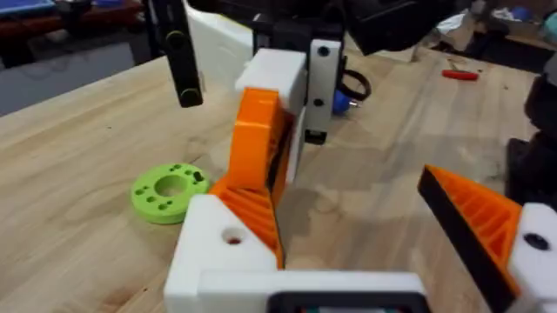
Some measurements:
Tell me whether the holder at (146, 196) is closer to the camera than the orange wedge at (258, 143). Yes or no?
No.
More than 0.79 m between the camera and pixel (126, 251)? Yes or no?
No.
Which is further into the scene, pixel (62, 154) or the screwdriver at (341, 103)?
The screwdriver at (341, 103).
